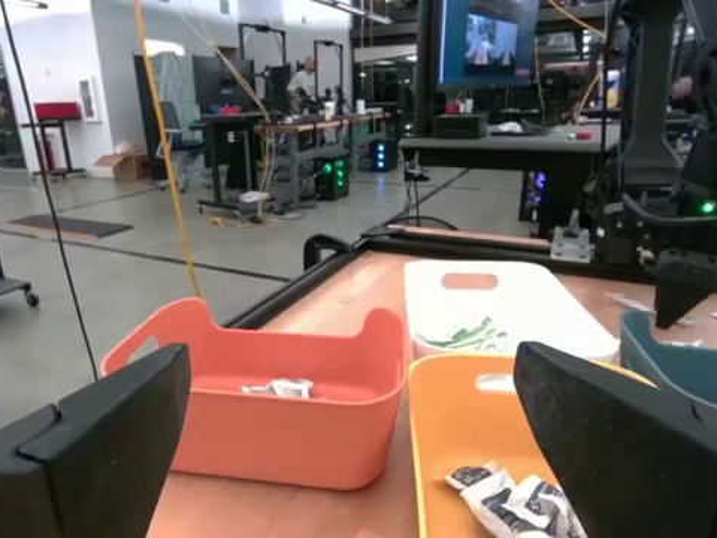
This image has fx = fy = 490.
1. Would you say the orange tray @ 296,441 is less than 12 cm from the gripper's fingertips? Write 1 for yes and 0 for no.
0
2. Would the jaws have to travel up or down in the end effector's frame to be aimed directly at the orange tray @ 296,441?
down
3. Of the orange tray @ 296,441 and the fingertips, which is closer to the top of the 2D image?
the fingertips
